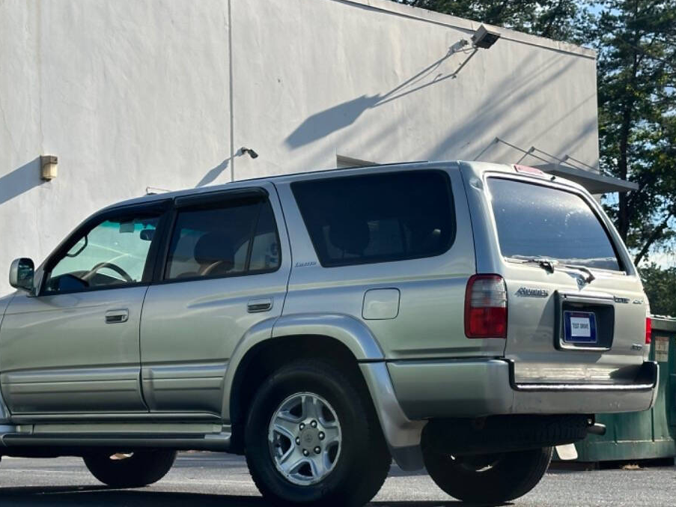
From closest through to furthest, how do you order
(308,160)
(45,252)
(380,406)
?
(380,406) → (45,252) → (308,160)

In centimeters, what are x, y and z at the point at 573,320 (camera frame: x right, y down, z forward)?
(131, 37, 760)

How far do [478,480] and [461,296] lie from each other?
6.66ft

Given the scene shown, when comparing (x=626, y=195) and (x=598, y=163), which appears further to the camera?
(x=626, y=195)

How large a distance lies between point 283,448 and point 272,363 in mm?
532

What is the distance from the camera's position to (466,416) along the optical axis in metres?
7.20

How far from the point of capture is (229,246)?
8.33 m

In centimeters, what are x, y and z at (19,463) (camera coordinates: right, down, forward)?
(-336, 222, 1416)

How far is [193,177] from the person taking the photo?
768 inches

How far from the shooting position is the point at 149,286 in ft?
27.8

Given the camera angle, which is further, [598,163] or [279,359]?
[598,163]

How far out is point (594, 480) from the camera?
1125 centimetres

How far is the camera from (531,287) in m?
7.31

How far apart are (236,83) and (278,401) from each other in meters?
13.0

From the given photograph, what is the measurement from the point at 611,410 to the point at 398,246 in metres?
1.61

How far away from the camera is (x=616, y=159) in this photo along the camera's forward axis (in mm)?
39599

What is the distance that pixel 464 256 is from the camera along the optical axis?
285 inches

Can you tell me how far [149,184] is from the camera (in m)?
18.9

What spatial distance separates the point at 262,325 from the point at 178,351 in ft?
2.20

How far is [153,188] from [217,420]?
36.9 ft

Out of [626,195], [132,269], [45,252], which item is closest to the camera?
[132,269]

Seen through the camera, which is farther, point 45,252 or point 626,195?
point 626,195

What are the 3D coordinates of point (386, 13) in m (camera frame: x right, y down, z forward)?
(0.81, -4.01, 22.92)
